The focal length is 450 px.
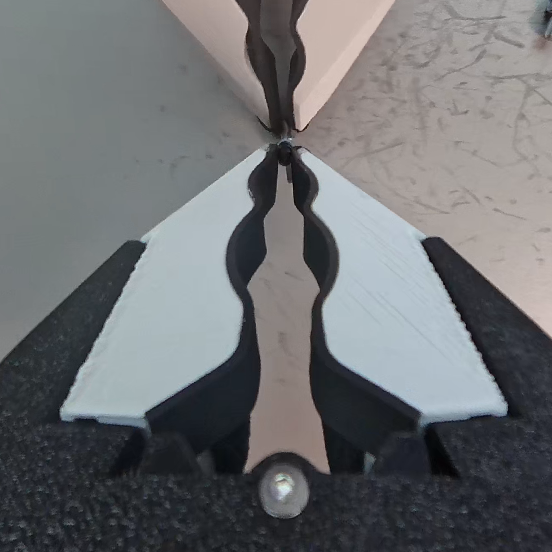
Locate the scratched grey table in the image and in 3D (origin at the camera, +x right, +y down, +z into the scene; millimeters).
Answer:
(480,101), at (73, -63, 149)

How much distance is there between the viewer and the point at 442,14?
0.457 feet

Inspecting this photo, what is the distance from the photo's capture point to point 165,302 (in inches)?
3.29

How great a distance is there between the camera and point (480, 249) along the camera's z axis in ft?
0.557

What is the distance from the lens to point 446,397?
69 millimetres

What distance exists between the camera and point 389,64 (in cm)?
14.7

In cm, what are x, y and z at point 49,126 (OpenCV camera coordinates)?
(-8.5, -5.9, 16.7)

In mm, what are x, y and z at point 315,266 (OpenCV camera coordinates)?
(10, -4, 108)

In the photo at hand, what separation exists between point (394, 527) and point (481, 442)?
0.019 metres

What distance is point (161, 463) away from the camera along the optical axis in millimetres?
63

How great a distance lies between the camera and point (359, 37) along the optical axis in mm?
110

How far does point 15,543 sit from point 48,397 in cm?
2.0

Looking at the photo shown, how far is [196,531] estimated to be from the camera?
0.054m
